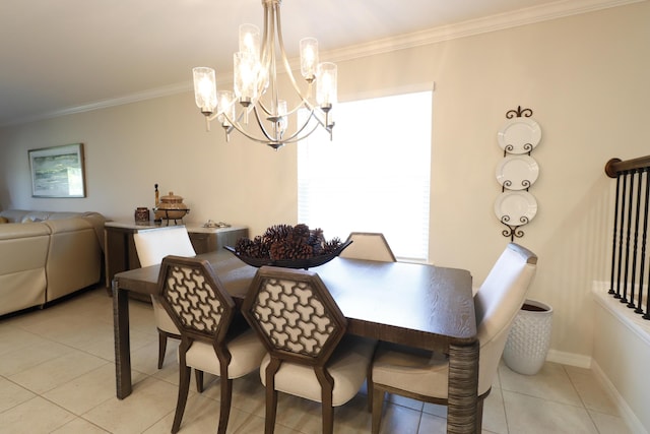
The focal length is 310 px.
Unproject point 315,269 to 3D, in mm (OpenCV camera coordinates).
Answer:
(-63, 345, 1997)

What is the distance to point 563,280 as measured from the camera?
2.29 m

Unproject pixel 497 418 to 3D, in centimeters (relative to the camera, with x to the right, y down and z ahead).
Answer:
(99, 115, 175)

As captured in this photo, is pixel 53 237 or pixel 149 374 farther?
pixel 53 237

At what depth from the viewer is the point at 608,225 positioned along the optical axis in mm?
2152

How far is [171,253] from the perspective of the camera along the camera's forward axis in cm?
227

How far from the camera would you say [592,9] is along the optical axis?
2094 mm

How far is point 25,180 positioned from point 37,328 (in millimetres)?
4177

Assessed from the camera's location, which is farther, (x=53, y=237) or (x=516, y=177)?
(x=53, y=237)

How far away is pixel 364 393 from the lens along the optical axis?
1966 mm

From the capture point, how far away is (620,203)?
211 cm

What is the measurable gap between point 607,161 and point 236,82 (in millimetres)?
2502

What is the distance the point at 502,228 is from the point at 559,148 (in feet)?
2.25

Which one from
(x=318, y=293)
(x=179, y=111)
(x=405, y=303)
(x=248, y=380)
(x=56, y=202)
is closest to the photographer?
(x=318, y=293)

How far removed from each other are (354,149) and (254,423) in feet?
7.44

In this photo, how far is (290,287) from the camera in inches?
47.8

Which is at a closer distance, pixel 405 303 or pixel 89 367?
pixel 405 303

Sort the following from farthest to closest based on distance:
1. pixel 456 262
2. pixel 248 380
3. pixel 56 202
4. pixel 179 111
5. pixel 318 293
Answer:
pixel 56 202 → pixel 179 111 → pixel 456 262 → pixel 248 380 → pixel 318 293

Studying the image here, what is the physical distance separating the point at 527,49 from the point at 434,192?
124cm

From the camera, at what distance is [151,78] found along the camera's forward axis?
356 centimetres

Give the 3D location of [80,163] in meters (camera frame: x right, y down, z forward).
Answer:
(-3.80, -0.84, 4.76)

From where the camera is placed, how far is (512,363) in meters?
2.22

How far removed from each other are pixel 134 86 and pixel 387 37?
3172mm
